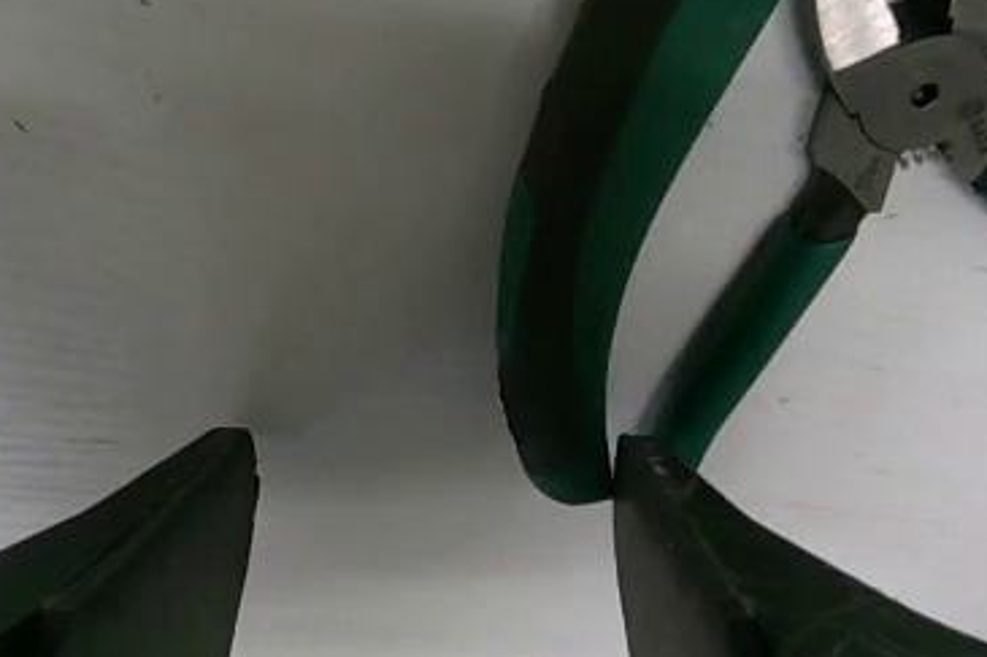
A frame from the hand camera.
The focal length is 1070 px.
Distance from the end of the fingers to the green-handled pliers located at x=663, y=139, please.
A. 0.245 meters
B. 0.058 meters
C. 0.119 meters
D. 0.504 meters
B
